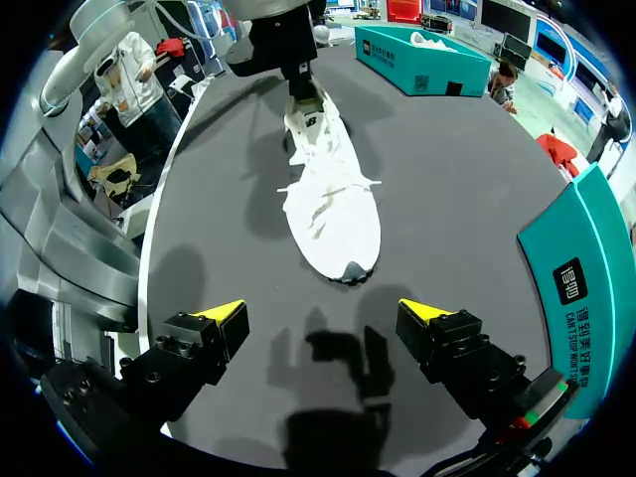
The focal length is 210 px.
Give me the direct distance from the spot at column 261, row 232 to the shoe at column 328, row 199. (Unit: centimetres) About 12.1 centimetres.
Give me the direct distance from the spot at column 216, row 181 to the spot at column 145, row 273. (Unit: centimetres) About 22.8 centimetres.
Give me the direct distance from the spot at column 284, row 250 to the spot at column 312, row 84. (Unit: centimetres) About 22.9 centimetres.
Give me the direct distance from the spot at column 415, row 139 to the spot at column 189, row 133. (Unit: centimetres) About 59.0 centimetres.
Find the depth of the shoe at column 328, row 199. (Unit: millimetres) About 214 millimetres.
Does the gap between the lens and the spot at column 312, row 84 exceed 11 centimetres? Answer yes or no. Yes.
